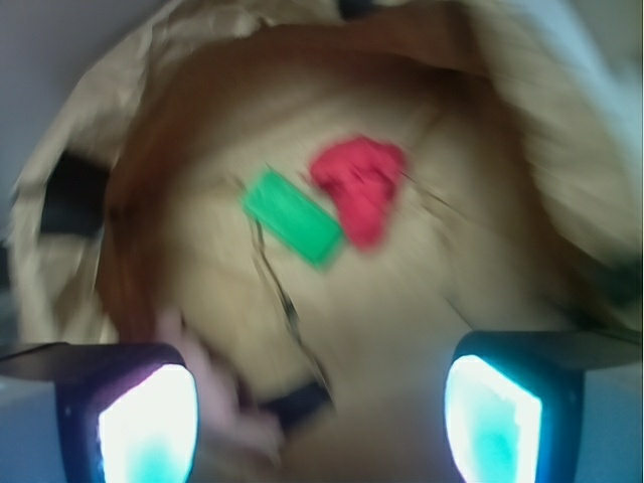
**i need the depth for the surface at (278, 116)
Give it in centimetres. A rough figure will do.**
Estimated at 21 cm.

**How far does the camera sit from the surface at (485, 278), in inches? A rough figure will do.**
8 in, roughly.

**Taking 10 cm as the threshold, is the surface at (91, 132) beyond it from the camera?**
Yes

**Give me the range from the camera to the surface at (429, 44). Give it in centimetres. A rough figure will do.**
Around 15 cm.

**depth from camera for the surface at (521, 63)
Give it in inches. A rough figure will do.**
4 in.

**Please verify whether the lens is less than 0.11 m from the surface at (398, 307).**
No

